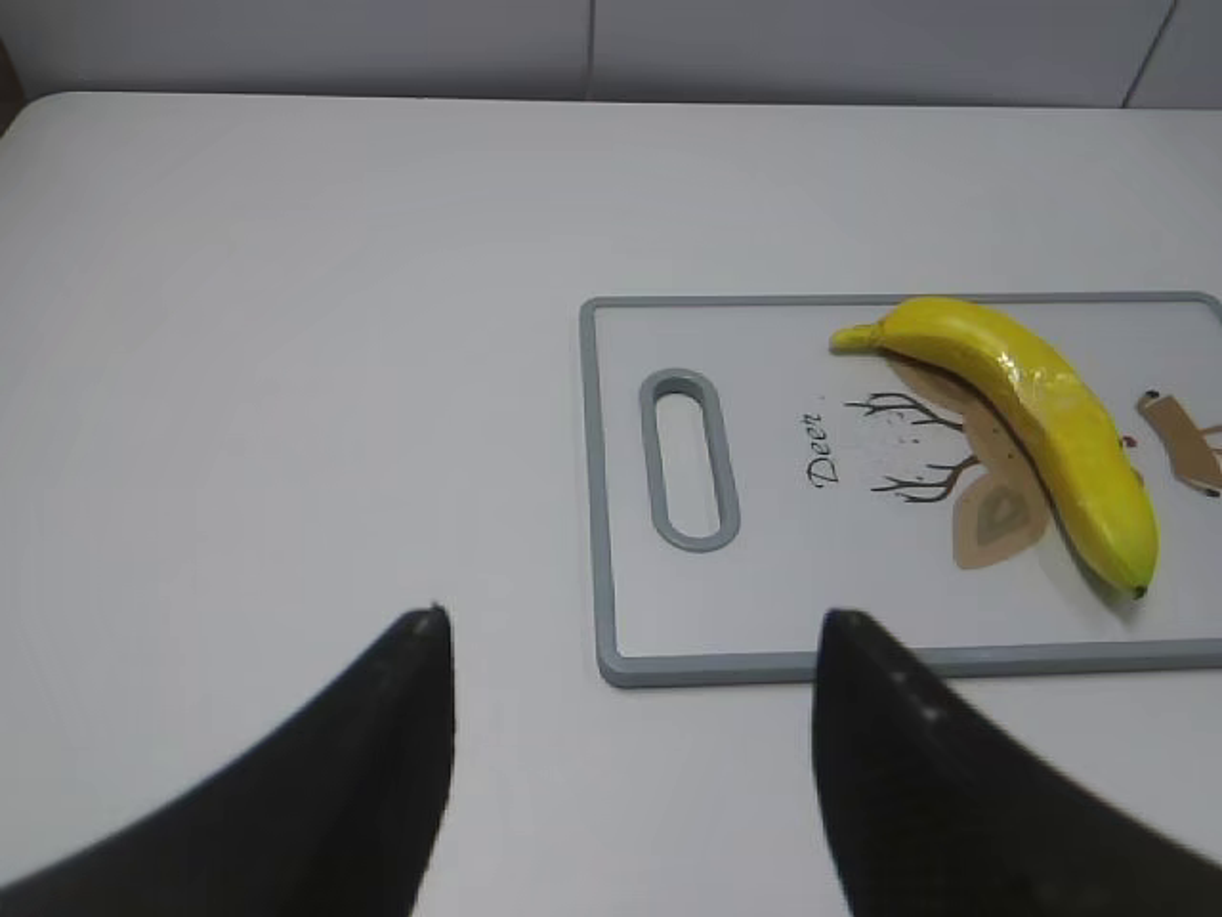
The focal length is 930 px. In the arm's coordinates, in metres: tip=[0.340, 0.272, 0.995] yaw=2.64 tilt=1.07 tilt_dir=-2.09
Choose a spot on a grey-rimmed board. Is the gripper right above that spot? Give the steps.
Grey-rimmed board: pixel (718, 610)
Where the gripper would land: below the picture
Gap right in the picture ≈ 0.051 m
Gap up in the picture ≈ 0.149 m
Picture right, in the arm's axes = (cos(yaw), sin(yaw)) = (cos(2.64), sin(2.64)) = (-0.877, 0.481)
Picture up, in the arm's axes = (-sin(yaw), cos(yaw)) = (-0.481, -0.877)
Move = gap right × picture right + gap up × picture up = 0.051 × (-0.877, 0.481) + 0.149 × (-0.481, -0.877) = (-0.116, -0.106) m
Goal = tip + move = (0.340, 0.272) + (-0.116, -0.106) = (0.224, 0.166) m
Distance to move = √((-0.116)² + (-0.106)²) = 0.157 m
Lined up (within 0.02 m)? 0.157 ≥ 0.02, so no
